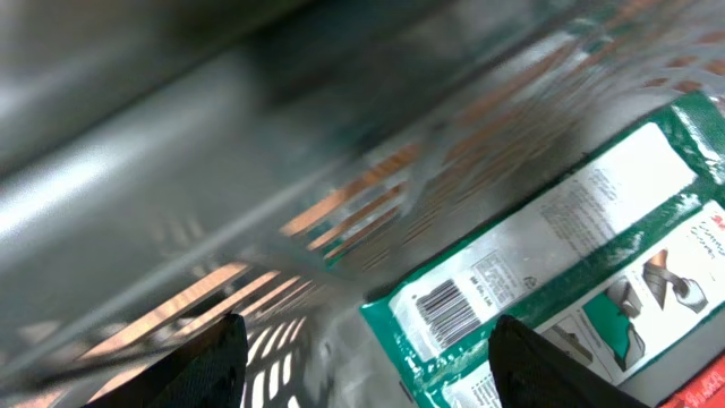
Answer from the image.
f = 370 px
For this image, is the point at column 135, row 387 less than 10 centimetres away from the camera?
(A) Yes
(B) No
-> (A) Yes
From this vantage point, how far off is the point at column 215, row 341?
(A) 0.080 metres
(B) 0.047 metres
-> (A) 0.080 metres
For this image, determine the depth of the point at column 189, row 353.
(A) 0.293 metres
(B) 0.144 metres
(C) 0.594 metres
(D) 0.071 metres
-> (D) 0.071 metres
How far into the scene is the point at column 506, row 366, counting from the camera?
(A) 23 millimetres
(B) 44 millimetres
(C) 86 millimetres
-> (C) 86 millimetres
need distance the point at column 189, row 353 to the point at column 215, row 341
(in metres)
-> 0.009 metres
